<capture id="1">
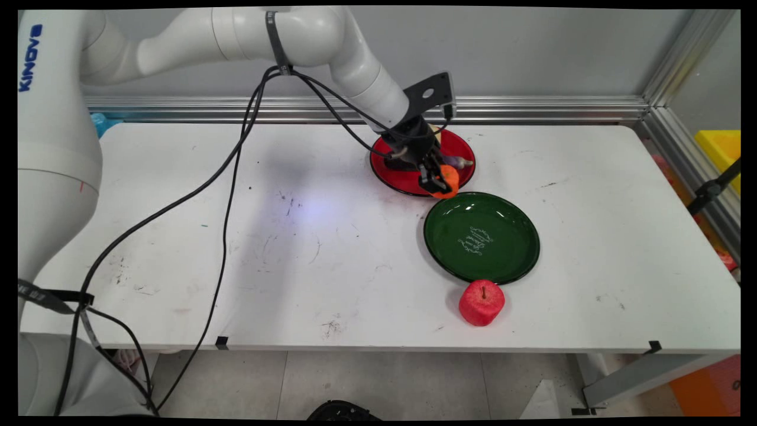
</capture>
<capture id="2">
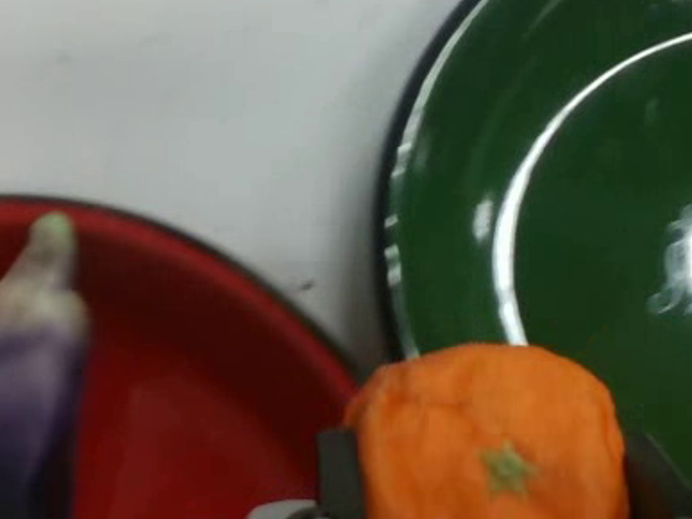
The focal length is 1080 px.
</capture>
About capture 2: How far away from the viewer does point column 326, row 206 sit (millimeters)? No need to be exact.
311 millimeters

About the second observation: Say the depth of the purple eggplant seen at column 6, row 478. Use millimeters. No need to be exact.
251 millimeters

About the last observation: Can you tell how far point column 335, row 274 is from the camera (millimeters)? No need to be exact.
304 millimeters

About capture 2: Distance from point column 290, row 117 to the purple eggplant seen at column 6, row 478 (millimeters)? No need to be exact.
133 millimeters

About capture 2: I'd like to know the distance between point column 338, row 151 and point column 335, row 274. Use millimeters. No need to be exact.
38 millimeters

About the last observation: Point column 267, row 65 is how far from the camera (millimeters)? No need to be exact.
328 millimeters

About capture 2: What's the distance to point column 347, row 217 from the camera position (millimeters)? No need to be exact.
310 millimeters

